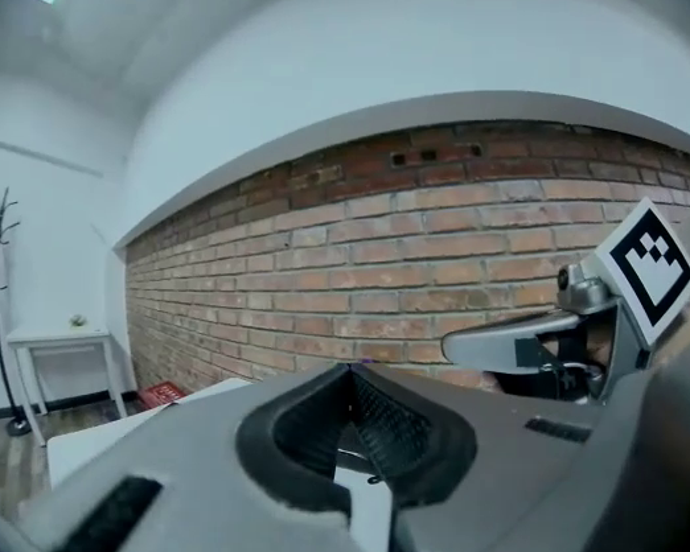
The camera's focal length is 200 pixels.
What's the distance to pixel x=506, y=336 from the camera position, in centimetres? Reply in plain English.
Answer: Estimated at 10.6 centimetres.
In terms of depth, which comes first from the camera: pixel x=299, y=110 or pixel x=200, y=194? Reply in plain English.
Answer: Pixel x=299, y=110 is nearer.
Give me the direct distance from pixel x=528, y=221 to pixel x=370, y=307. Give it in centimetres. Reply in plain English.
Answer: Around 41.8 centimetres, point to point.
How far is pixel x=508, y=229 from pixel x=386, y=264, in centimetres? Reply in plain English.
Answer: Straight line: 29.2 centimetres.
Can you measure pixel x=200, y=194 to pixel x=299, y=110, in centimetres? Reply in plain English.
Answer: 54.4 centimetres or so.
What distance separates pixel x=508, y=229 from the camera, in centimetres? Reply in plain English.
Answer: 35.9 centimetres or so.
